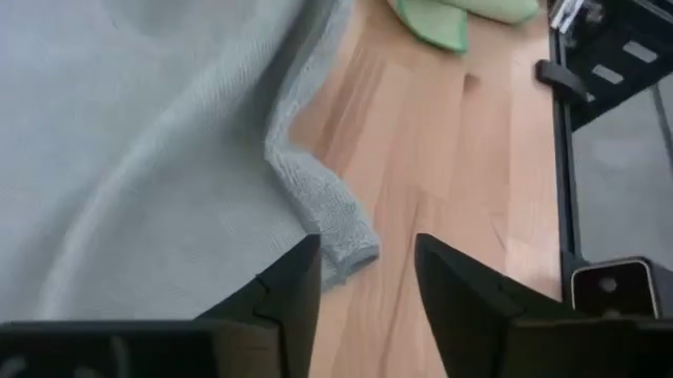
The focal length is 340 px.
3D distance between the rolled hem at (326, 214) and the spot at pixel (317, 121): 6.8 cm.
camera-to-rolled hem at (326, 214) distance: 18.0 cm.
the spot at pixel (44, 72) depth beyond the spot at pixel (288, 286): 10.5 cm.
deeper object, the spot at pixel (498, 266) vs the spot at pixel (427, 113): The spot at pixel (427, 113).
